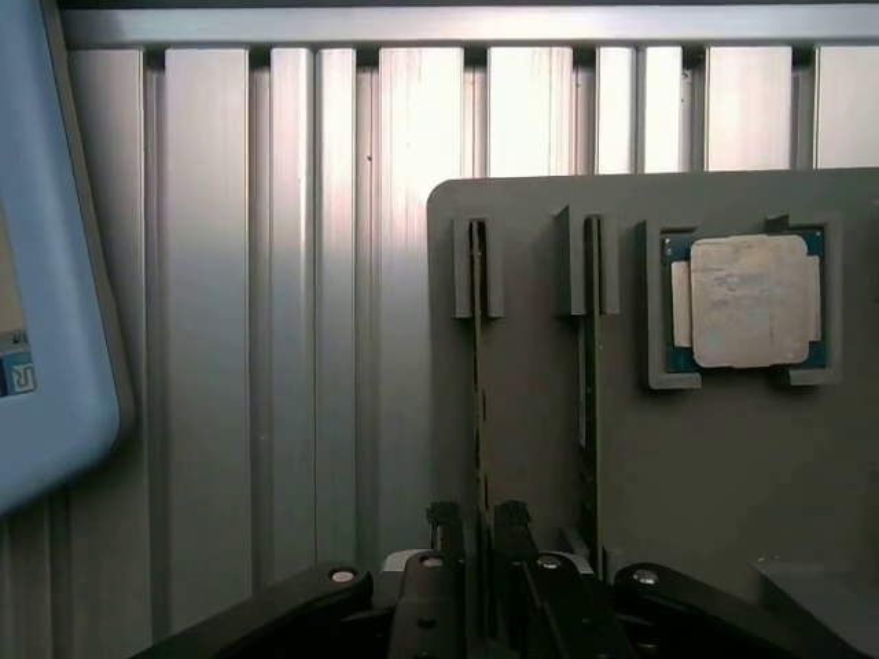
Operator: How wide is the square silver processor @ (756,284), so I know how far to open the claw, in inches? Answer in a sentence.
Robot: The real width of the square silver processor @ (756,284) is roughly 1.7 inches.
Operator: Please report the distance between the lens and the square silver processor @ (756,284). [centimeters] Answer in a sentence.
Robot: From the lens, the square silver processor @ (756,284) is about 17.6 centimeters away.
